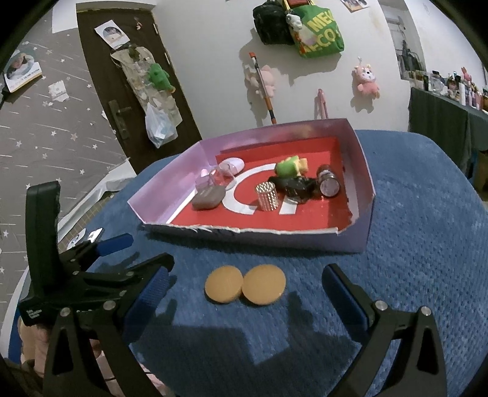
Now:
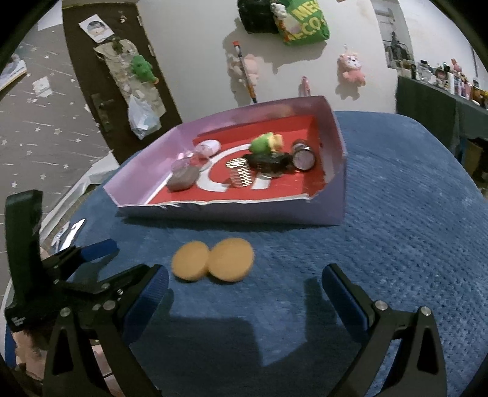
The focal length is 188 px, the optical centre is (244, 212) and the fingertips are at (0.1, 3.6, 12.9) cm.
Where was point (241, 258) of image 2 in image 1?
[274, 285]
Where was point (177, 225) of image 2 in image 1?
[205, 246]
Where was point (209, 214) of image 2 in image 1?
[239, 238]
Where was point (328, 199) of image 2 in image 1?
[354, 232]
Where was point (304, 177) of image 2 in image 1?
[329, 203]
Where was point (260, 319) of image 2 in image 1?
[288, 339]
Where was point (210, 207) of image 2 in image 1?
[244, 234]
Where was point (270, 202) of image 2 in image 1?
[303, 235]
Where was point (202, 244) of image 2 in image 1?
[235, 269]
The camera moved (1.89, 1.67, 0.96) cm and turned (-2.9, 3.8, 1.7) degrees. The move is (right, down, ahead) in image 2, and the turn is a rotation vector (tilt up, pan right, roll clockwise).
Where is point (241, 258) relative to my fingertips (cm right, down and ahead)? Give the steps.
In image 1: (274, 285)
Lens distortion: too large to triangulate
Estimated depth ~ 13.7 cm
Right of the camera = (x - centre x) * depth / focal length = (241 - 244) * 13.7 / 188 = -0.2 cm
Down from the camera = (y - centre y) * depth / focal length = (258 - 212) * 13.7 / 188 = 3.4 cm
Offset = (right, down, depth) - fingertips = (-0.2, 3.4, 13.7) - (0.1, 3.6, 12.9) = (-0.3, -0.2, 0.8) cm
Is that point where the fingertips would close? maybe
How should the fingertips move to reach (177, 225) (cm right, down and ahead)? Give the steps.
In image 1: (205, 246)
Lens distortion: too large to triangulate
Estimated depth ~ 21.7 cm
Right of the camera ~ -8.2 cm
Down from the camera ~ 1.6 cm
Offset = (right, down, depth) - fingertips = (-8.2, 1.6, 21.7) - (0.1, 3.6, 12.9) = (-8.3, -2.0, 8.8) cm
Is that point where the fingertips would close? no
